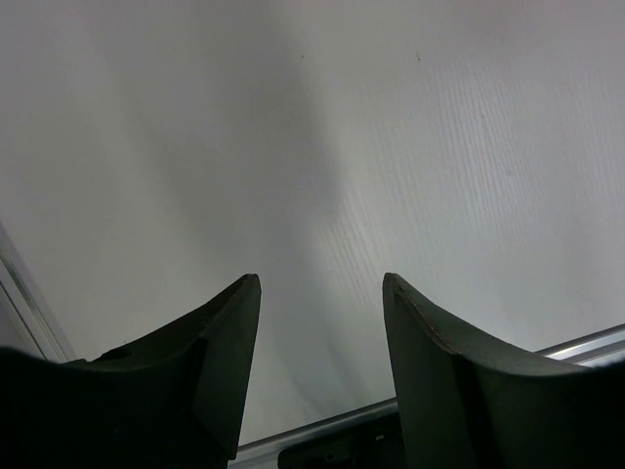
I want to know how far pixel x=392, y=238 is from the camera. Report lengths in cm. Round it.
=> 31 centimetres.
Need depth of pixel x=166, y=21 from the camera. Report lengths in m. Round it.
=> 0.27 metres.
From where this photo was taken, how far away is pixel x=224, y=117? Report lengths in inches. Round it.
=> 11 inches.
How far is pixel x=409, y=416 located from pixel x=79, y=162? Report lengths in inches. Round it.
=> 12 inches.
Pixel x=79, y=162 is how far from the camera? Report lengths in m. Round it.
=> 0.29 metres.
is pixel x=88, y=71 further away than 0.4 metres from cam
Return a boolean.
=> False
